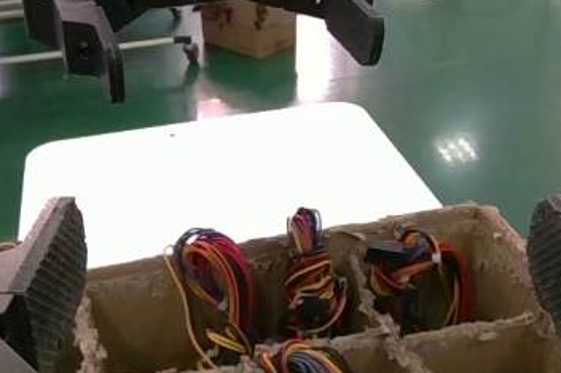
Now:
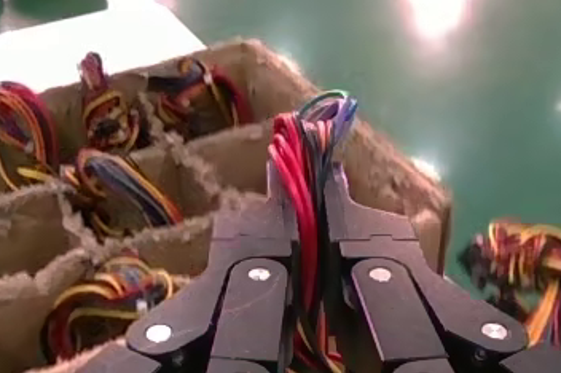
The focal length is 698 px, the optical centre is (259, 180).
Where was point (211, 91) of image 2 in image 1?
[436, 270]
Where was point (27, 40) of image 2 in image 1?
[224, 137]
